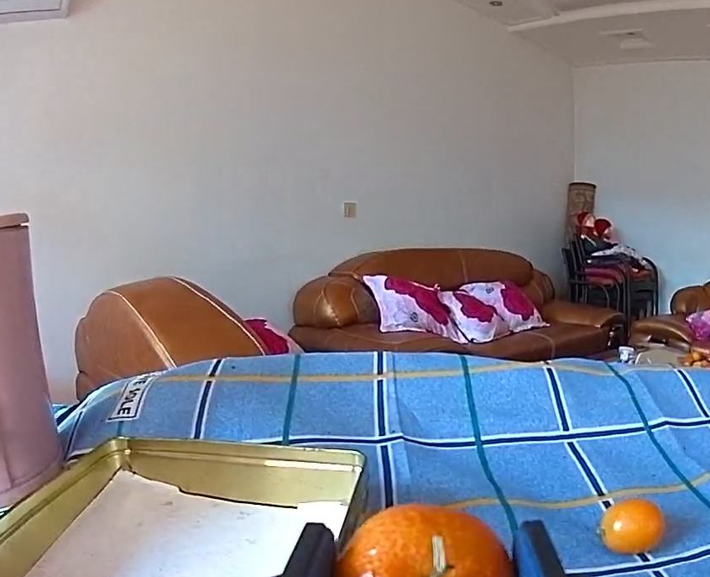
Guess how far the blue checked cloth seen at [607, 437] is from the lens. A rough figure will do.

0.4 m

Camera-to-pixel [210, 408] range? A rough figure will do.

0.4 m

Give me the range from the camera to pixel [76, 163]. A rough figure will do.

2.2 m

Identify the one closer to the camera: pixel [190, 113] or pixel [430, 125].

pixel [190, 113]

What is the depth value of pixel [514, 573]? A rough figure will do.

0.1 m

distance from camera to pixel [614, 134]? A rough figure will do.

4.2 m

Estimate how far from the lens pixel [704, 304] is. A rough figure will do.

3.2 m

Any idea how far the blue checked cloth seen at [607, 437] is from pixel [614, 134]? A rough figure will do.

4.6 m

